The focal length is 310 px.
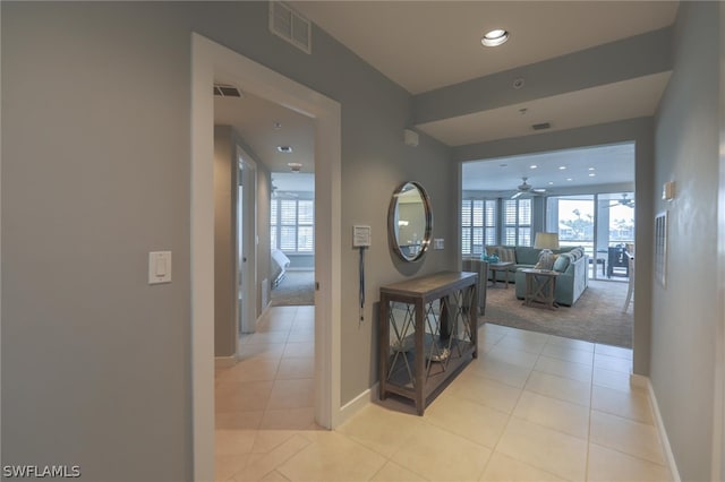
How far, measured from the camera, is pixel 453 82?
8.59ft

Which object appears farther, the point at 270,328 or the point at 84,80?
the point at 270,328

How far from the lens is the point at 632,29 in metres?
1.92

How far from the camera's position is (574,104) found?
2.40 meters

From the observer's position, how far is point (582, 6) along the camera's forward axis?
1722 mm

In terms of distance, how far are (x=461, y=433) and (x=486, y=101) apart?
8.09 ft

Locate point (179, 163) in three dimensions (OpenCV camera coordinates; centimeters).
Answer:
(-77, -33, 131)

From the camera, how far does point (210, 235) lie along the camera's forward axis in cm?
141

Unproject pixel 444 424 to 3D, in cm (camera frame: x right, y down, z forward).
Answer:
(56, 126, 212)

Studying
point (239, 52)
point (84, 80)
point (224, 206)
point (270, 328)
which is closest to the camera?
point (84, 80)

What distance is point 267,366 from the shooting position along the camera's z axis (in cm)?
311

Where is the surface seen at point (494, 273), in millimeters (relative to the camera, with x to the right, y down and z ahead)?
(3230, 790, 7605)

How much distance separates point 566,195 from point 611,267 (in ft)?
7.52

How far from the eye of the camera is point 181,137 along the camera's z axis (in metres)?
1.31

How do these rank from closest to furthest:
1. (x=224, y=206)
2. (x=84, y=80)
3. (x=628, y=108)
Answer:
(x=84, y=80) < (x=628, y=108) < (x=224, y=206)

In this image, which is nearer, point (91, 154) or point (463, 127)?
point (91, 154)

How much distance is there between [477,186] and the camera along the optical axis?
9422 millimetres

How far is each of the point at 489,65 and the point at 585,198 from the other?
28.2 feet

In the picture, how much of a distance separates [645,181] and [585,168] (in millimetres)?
4507

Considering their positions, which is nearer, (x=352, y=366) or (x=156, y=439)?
(x=156, y=439)

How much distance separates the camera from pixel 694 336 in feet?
4.47

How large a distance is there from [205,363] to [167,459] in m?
0.39

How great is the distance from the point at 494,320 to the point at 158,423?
14.3ft
